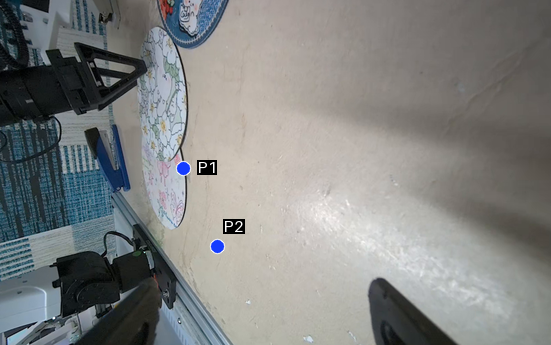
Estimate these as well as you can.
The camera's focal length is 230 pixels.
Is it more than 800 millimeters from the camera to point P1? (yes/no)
no
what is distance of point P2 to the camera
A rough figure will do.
288 millimeters
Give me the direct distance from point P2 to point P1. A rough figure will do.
110 millimeters
